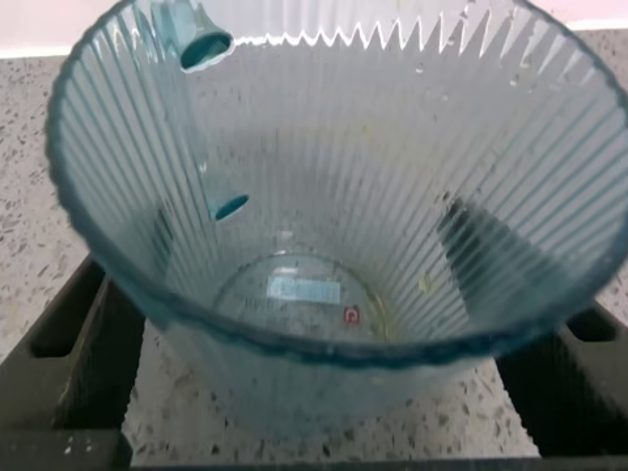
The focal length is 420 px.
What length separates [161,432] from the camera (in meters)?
0.128

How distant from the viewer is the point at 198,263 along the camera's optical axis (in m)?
0.138

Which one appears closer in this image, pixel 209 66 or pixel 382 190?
pixel 209 66

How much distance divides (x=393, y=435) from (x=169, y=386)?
73mm

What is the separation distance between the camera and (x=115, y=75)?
90 mm

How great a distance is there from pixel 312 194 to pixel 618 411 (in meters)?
0.104

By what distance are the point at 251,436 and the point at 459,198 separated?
94 mm

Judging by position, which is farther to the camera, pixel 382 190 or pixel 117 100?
pixel 382 190

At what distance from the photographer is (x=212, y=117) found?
0.124 m

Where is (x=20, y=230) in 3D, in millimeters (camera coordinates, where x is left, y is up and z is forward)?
(121, 2, 161)

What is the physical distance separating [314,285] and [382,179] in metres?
0.046

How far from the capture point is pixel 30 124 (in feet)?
0.633

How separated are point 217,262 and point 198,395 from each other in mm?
45

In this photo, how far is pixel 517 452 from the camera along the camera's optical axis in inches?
5.38

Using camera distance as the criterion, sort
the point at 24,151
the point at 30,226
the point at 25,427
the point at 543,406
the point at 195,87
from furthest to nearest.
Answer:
the point at 24,151 → the point at 30,226 → the point at 195,87 → the point at 543,406 → the point at 25,427

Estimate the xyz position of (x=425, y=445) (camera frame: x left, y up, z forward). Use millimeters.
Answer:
(-34, -65, 135)

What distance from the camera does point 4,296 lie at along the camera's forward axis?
0.146 m

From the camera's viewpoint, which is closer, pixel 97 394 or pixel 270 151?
pixel 97 394

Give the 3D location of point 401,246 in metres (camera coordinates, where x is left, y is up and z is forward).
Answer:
(-0.028, -0.004, 0.141)

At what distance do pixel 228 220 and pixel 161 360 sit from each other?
5.3 cm

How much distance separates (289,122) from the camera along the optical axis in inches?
5.37

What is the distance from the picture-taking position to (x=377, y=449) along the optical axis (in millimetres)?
132

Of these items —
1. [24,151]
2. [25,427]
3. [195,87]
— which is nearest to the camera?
[25,427]
